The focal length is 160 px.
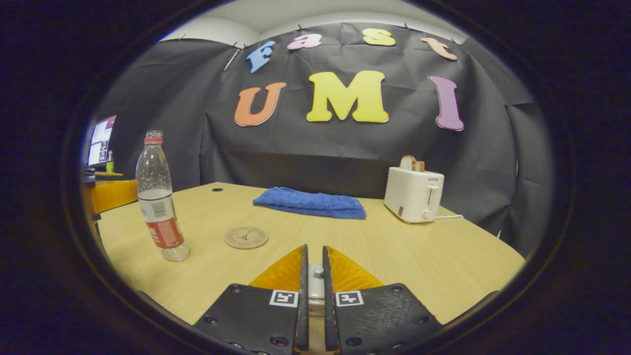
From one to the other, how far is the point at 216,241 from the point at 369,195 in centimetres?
57.1

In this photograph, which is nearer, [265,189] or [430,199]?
[430,199]

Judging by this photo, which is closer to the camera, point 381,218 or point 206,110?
point 381,218

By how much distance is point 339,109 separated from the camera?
60.8 centimetres

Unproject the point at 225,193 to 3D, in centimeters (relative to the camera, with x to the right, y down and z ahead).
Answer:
(-38.8, 6.1, 58.6)

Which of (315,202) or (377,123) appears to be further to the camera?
(377,123)

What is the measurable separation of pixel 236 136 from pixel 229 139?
0.047 m

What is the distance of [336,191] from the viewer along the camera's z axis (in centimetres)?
65.2

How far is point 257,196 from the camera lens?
58.2 centimetres

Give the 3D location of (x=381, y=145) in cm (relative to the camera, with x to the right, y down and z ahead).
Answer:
(25.4, -15.9, 57.0)

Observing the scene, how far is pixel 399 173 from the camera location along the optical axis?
46.1 cm

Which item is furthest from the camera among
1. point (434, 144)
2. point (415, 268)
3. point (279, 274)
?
point (434, 144)

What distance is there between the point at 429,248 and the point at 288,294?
1.089ft

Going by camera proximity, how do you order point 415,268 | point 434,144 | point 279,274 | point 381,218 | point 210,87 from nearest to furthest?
point 279,274
point 415,268
point 381,218
point 434,144
point 210,87

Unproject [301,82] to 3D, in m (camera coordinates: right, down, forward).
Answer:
(-0.075, -0.565, 0.652)

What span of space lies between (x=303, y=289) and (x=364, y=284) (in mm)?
35

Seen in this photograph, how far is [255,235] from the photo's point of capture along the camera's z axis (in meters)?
0.287

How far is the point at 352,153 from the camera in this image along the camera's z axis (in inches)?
23.74

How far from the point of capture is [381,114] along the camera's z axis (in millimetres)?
555

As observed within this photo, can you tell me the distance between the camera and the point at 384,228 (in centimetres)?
36.6

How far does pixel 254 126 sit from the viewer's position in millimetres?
721

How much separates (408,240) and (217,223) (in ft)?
1.509

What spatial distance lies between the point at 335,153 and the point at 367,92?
350 mm
